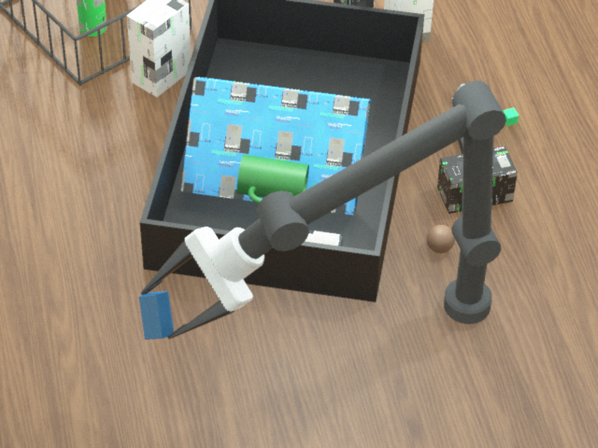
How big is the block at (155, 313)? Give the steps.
Real size ~ 7.1 cm
Edge pixels: (153, 292), (159, 338)
Size in the image = sqrt((159 - 153)**2 + (338 - 292)**2) = 46 px
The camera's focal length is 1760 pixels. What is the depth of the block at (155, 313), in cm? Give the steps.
Depth = focal length * real size / size in the image = 1760 * 7.1 / 46 = 271.7 cm
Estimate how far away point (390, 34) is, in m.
3.303
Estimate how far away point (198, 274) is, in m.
2.987
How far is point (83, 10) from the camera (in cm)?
333.6
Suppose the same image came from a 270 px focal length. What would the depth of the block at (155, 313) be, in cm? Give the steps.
Depth = focal length * real size / size in the image = 270 * 7.1 / 46 = 41.7 cm
